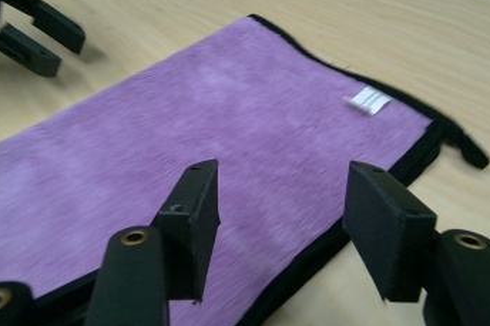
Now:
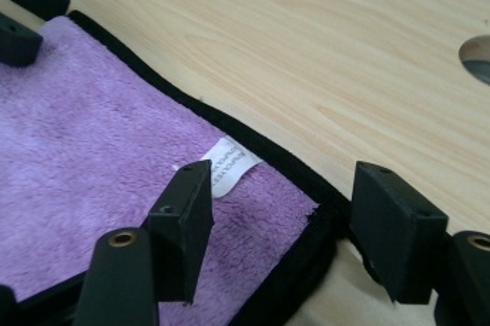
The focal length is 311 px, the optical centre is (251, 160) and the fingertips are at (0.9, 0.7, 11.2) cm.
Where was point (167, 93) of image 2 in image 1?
[324, 63]
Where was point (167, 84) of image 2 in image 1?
[321, 59]
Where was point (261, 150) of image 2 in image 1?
[393, 93]
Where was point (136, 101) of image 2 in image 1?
[303, 67]
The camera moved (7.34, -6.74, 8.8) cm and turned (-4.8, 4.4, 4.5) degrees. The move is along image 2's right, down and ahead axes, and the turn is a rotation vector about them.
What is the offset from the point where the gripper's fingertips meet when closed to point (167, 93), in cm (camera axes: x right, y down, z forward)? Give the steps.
In image 1: (324, 63)
Lens distortion: small
Corrected for the turn = (324, 63) rotated by (4.8, -4.4, -4.5) degrees = (292, 31)
Disparity in x = 292 - 167 = 125 px
Pixels from centre = 292 - 251 = 41 px
Depth = (focal length · move right - pixels from centre · move ahead) / disparity = (311 · 7.34 - 41 · 8.8) / 125 = (2282.74 - 360.8) / 125 = 1921.94 / 125 = 15.4 cm
Right of the camera = (x - centre x) · depth / focal length = (167 - 251) · 15.4 / 311 = -4.2 cm
Down from the camera = (y - centre y) · depth / focal length = (93 - 160) · 15.4 / 311 = -3.3 cm
Offset = (right, down, depth) - fingertips = (-4.2, -3.3, 15.4) - (0.9, 0.7, 11.2) = (-5.1, -4.0, 4.2) cm
If I closed now, would that point be between the fingertips? no
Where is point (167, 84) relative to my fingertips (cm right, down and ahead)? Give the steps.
In image 1: (321, 59)
Lens distortion: small
Corrected for the turn = (321, 59) rotated by (4.8, -4.4, -4.5) degrees = (289, 27)
Disparity in x = 289 - 167 = 122 px
Pixels from centre = 289 - 251 = 38 px
Depth = (focal length · move right - pixels from centre · move ahead) / disparity = (311 · 7.34 - 38 · 8.8) / 122 = (2282.74 - 334.4) / 122 = 1948.34 / 122 = 16.0 cm
Right of the camera = (x - centre x) · depth / focal length = (167 - 251) · 16.0 / 311 = -4.3 cm
Down from the camera = (y - centre y) · depth / focal length = (84 - 160) · 16.0 / 311 = -3.9 cm
Offset = (right, down, depth) - fingertips = (-4.3, -3.9, 16.0) - (0.9, 0.7, 11.2) = (-5.2, -4.6, 4.8) cm
If I closed now, would that point be between the fingertips? no
